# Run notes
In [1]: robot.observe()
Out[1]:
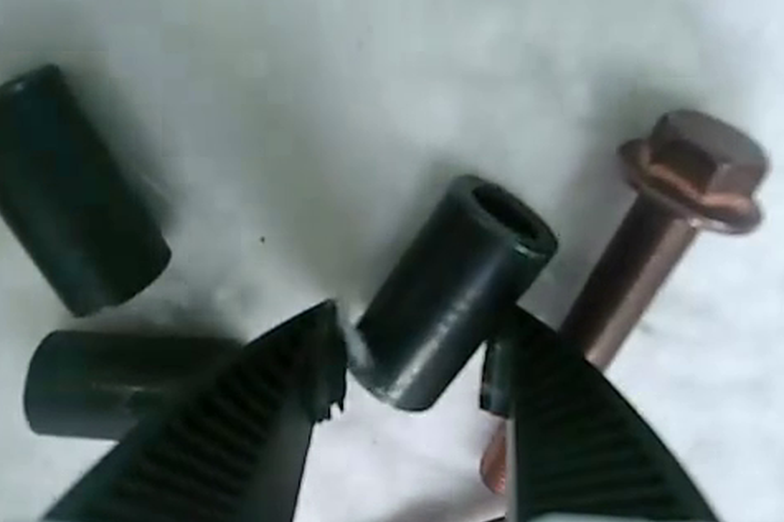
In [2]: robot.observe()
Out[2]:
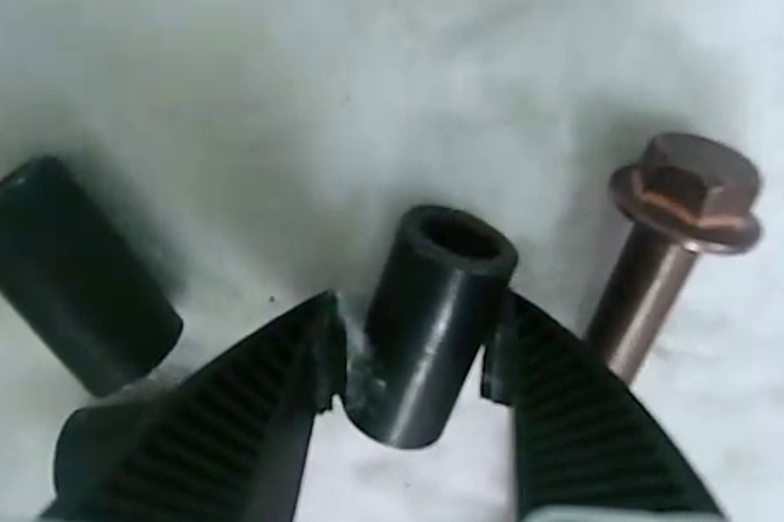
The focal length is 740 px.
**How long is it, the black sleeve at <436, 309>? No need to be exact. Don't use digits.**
Four centimetres.

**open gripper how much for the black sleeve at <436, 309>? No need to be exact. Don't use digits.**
Two centimetres.

